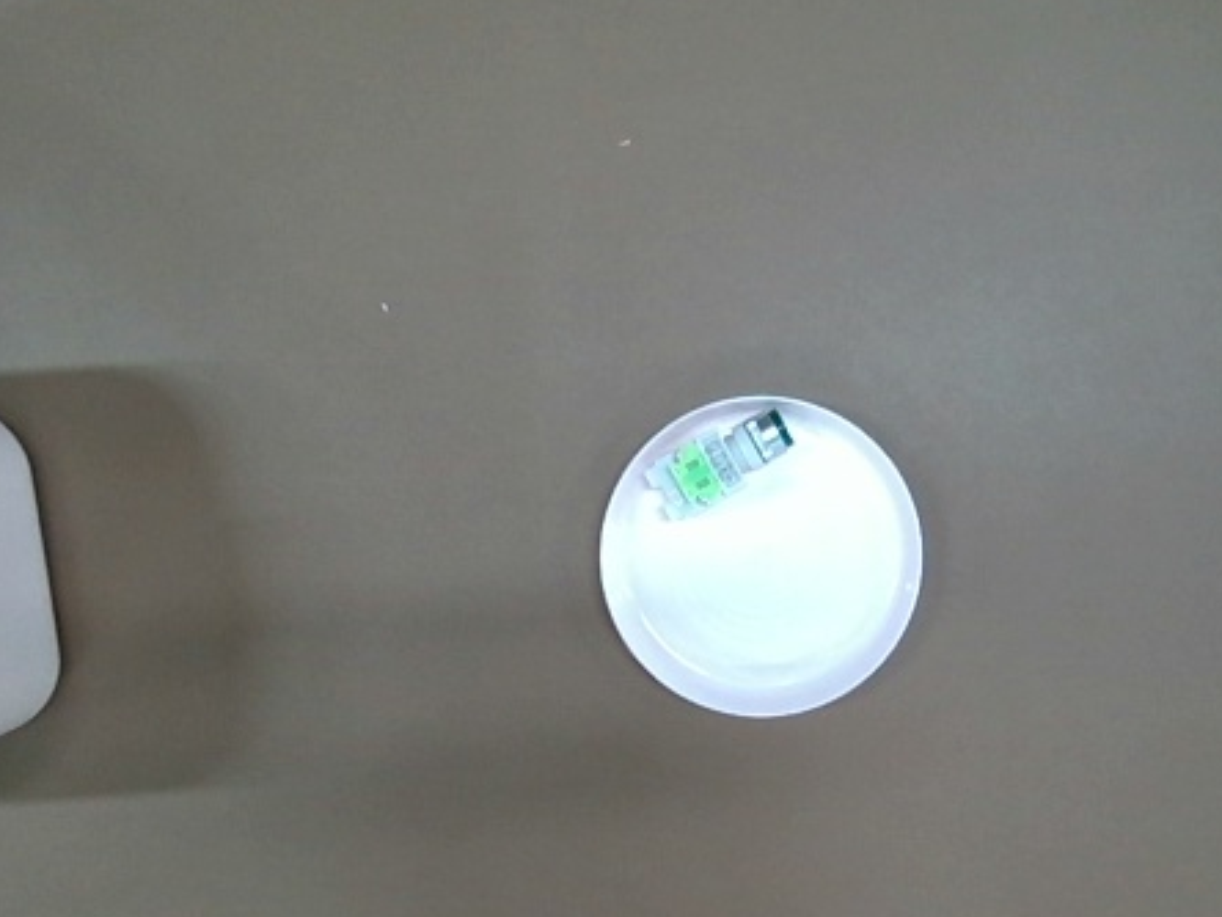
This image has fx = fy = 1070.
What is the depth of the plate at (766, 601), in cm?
61.5
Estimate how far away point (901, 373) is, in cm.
61.3
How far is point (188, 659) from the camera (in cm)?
64.3
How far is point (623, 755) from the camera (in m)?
0.645
